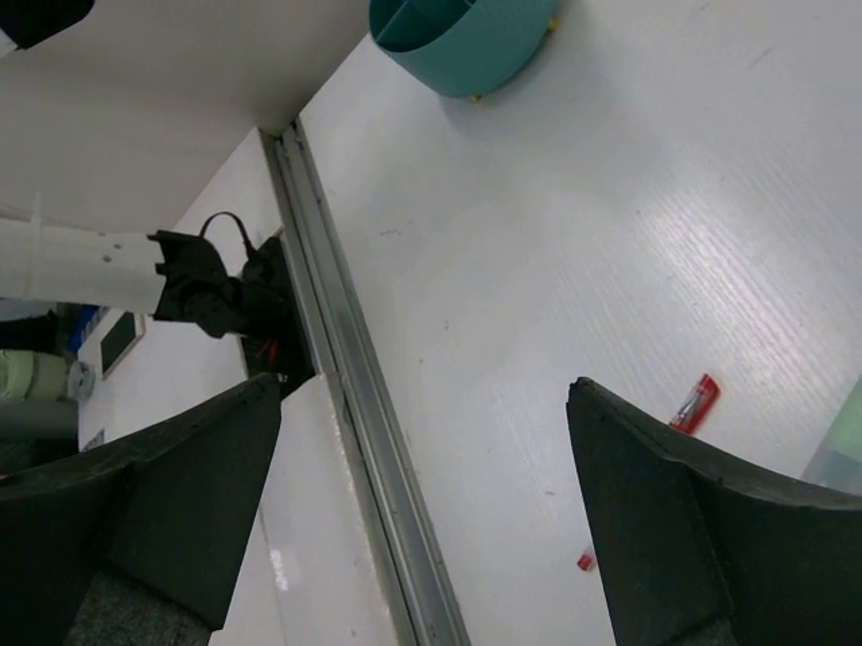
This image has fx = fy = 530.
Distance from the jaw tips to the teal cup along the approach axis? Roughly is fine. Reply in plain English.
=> Roughly 13 inches.
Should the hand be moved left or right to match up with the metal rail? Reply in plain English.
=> Left, as far as I can tell.
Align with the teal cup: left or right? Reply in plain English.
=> Right, that's it.
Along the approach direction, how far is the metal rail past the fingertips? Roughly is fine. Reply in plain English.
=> Around 9 inches forward.
